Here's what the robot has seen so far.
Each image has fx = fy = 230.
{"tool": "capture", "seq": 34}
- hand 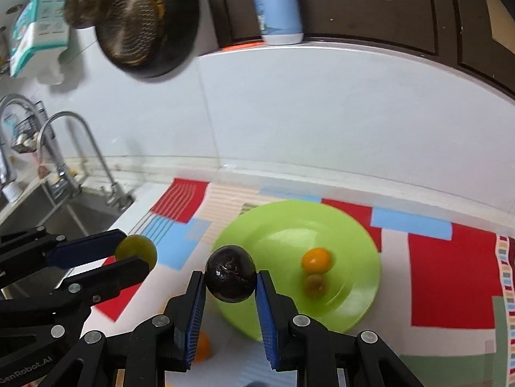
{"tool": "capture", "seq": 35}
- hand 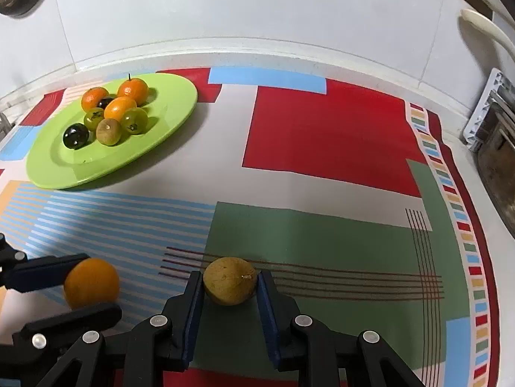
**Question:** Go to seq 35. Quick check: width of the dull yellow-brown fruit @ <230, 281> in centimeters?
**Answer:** 2.7 cm wide.

